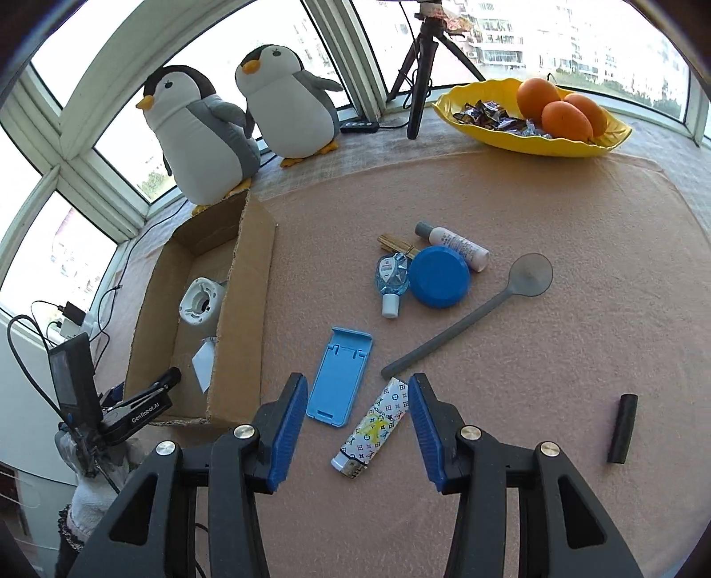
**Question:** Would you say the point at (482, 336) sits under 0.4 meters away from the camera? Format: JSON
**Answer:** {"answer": true}

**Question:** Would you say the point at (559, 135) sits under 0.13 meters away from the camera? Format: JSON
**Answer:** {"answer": false}

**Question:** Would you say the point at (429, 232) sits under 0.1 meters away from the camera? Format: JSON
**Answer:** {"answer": false}

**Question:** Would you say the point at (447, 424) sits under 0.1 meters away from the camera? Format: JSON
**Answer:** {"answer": true}

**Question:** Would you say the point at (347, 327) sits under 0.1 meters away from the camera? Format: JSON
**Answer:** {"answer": false}

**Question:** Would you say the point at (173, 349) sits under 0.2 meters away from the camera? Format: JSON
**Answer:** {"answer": false}

